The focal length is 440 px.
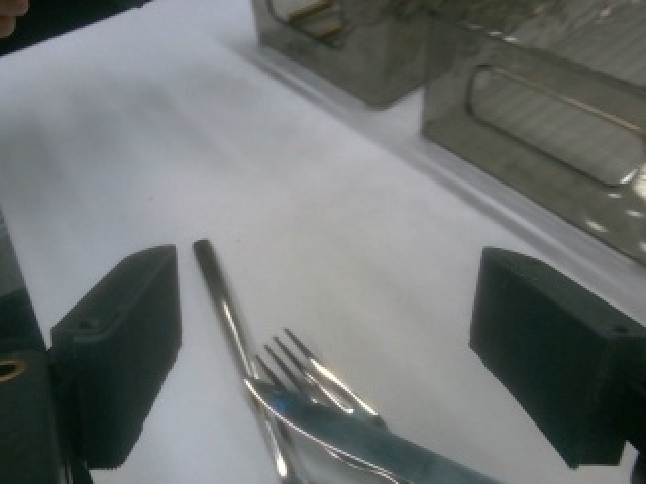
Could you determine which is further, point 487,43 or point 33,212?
point 33,212

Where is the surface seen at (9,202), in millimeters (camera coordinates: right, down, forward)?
(-208, -26, 272)

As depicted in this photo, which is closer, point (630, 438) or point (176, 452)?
point (630, 438)

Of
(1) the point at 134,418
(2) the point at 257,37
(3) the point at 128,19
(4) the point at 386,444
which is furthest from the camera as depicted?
(3) the point at 128,19

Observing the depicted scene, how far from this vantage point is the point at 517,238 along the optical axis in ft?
0.75

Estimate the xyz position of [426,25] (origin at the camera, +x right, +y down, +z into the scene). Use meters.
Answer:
(0.062, -0.131, 0.270)

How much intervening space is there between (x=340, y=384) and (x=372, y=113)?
0.19m

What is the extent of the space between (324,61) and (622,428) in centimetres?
29.3

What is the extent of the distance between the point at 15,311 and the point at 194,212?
183 millimetres

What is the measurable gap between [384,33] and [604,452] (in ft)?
0.78

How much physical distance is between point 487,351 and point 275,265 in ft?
0.47

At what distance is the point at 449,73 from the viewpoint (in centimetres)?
23.4

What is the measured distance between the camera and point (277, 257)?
9.09 inches

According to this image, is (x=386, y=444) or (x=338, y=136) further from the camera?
(x=338, y=136)

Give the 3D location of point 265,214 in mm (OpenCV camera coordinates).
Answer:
(-33, -16, 250)

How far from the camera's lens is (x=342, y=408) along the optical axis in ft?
0.59

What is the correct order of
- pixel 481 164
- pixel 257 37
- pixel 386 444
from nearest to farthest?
pixel 386 444 < pixel 481 164 < pixel 257 37

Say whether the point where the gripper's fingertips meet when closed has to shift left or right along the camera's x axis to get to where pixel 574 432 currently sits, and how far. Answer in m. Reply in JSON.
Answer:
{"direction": "right", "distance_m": 0.042}

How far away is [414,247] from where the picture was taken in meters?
0.23

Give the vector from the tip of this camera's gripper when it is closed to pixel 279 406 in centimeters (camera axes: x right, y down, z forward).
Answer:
(-1.7, 5.8, 6.4)

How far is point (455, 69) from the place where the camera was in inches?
9.05

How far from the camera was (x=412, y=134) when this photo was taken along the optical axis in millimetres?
284

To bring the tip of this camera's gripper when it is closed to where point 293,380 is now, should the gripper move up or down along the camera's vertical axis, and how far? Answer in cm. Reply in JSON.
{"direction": "down", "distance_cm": 5.2}

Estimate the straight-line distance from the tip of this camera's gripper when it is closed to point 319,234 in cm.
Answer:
12.6

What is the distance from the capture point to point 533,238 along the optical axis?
0.748 feet

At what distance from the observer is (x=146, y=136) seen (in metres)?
0.30

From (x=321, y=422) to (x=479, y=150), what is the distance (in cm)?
16.8
